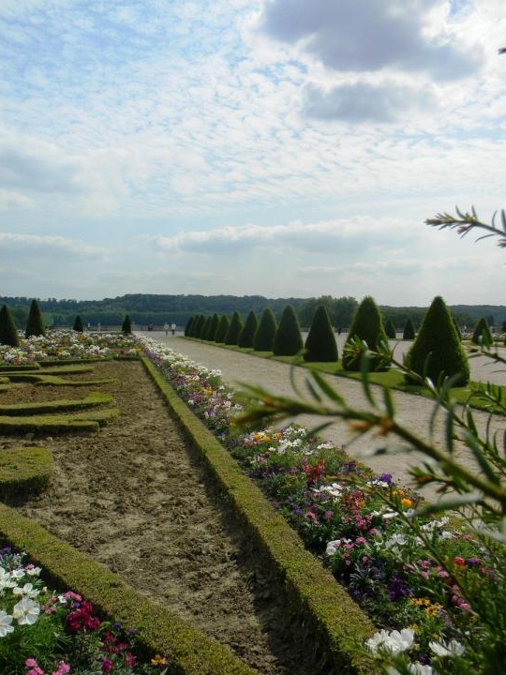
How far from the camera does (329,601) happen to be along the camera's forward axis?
11.5 feet

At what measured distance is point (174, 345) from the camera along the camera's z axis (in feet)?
107

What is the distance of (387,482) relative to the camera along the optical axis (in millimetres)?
5233

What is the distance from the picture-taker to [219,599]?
3954 millimetres

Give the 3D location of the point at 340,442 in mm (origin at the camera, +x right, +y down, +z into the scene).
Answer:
(1284, 1548, 8121)

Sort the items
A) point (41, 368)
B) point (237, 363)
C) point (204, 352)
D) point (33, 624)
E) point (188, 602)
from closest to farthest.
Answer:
point (33, 624) < point (188, 602) < point (41, 368) < point (237, 363) < point (204, 352)

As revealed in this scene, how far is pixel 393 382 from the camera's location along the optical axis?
14279 millimetres

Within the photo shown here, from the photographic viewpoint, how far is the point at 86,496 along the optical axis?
5.89 metres

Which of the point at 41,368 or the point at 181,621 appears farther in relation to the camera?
the point at 41,368

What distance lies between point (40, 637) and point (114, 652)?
42 cm

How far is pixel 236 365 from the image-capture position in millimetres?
19366

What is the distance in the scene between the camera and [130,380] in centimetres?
1477

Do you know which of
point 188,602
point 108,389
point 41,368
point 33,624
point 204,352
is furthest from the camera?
point 204,352

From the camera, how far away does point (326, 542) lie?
4474mm

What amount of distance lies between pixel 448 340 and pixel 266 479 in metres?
8.71

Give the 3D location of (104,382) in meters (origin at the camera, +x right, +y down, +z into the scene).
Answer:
(-3.64, 1.10, 13.63)

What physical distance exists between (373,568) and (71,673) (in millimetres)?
2000

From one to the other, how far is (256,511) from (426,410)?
6263 millimetres

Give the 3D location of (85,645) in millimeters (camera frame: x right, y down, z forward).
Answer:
(-957, 1764, 3166)

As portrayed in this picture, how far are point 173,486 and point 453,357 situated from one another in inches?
362

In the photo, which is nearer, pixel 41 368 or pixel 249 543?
pixel 249 543

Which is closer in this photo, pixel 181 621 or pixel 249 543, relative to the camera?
pixel 181 621

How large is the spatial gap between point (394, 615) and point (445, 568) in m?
2.32
